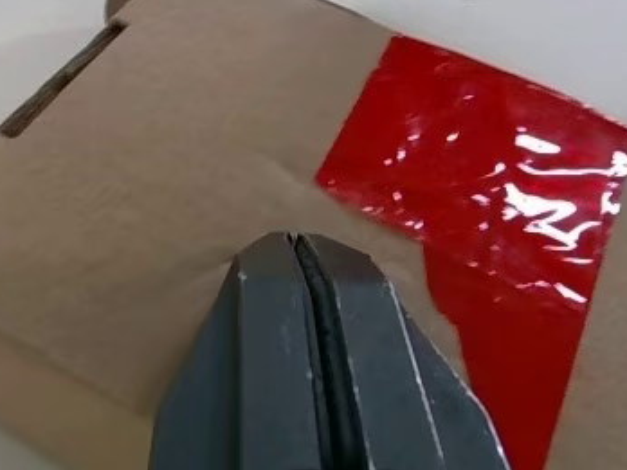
How far into the scene is the tape seen at (490, 164), counting from the camera, in centimeters? Answer: 12.5
the point at (51, 123) further than 20 cm from cam Answer: no
Along the viewing direction, how far away is the point at (263, 191), in centimeters? Answer: 11.4
Let me know the depth of the point at (388, 144). (in centimeters) Answer: 12.4
